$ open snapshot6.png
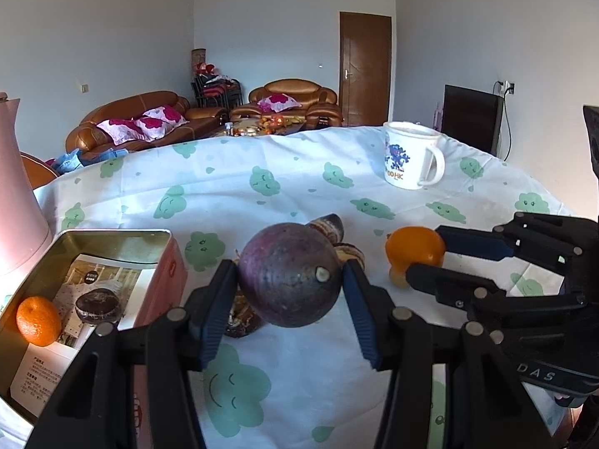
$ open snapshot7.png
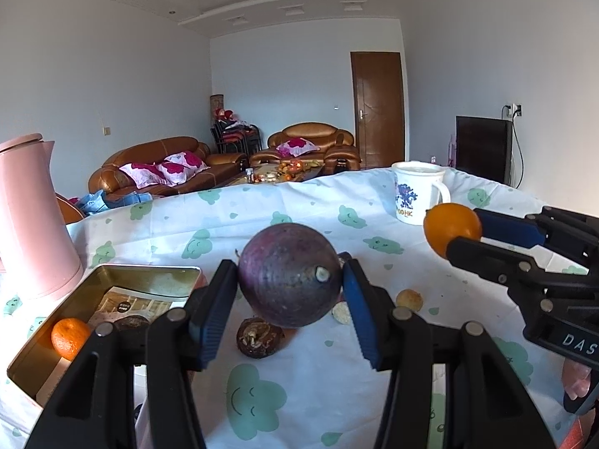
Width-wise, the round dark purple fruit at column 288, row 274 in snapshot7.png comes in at 4.6 cm.
